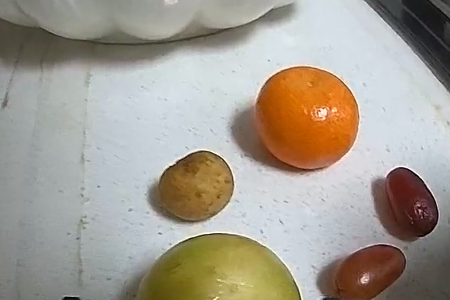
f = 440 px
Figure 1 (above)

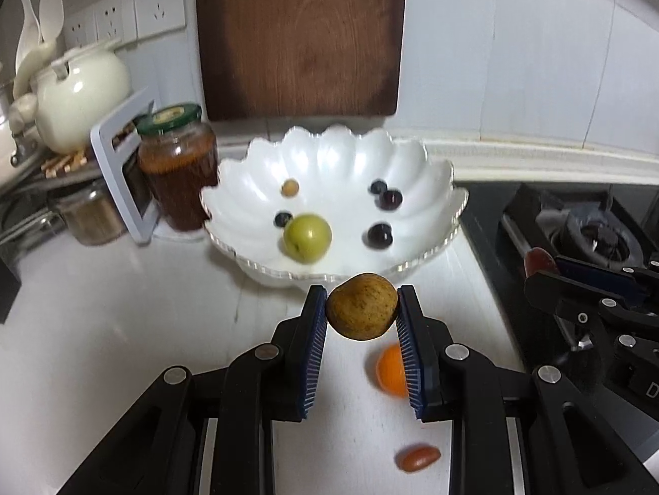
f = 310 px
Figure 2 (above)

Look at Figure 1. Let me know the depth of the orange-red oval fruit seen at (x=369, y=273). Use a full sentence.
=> In camera coordinates, the orange-red oval fruit seen at (x=369, y=273) has a depth of 14 centimeters.
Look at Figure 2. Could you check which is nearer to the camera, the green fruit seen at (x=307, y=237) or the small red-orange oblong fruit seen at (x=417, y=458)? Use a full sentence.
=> Measured from the camera, the closer of the green fruit seen at (x=307, y=237) and the small red-orange oblong fruit seen at (x=417, y=458) is the small red-orange oblong fruit.
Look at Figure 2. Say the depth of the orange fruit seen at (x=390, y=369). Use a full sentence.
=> The distance between the lens and the orange fruit seen at (x=390, y=369) is 20 centimeters.
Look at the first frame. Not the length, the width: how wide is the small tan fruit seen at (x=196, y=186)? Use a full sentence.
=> Width-wise, the small tan fruit seen at (x=196, y=186) comes in at 3 centimeters.
